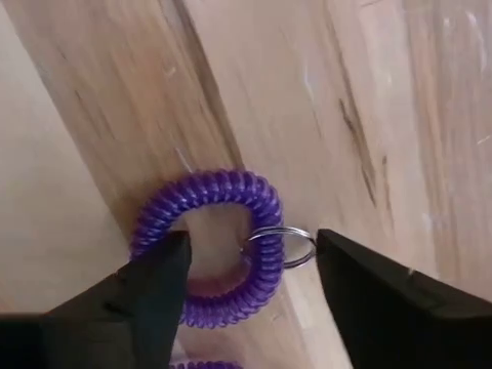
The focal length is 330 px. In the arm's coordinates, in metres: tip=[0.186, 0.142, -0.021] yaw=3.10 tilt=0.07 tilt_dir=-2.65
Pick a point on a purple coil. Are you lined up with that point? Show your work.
Purple coil: at (209, 188)
Where the gripper would land: (257, 242)
Gap right in the picture ≈ -0.016 m
Gap up in the picture ≈ 0.021 m
Picture right, in the arm's axes = (cos(yaw), sin(yaw)) = (cos(3.10), sin(3.10)) = (-0.999, 0.042)
Picture up, in the arm's axes = (-sin(yaw), cos(yaw)) = (-0.042, -0.999)
Move = gap right * picture right + gap up * picture up = -0.016 * (-0.999, 0.042) + 0.021 * (-0.042, -0.999) = (0.015, -0.022) m
New position = tip + move = (0.186, 0.142) + (0.015, -0.022) = (0.201, 0.120) m
Distance to move = sqrt(0.015^2 + (-0.022)^2) = 0.027 m
Lined up (within 0.02 m)? 0.027 >= 0.02, so no
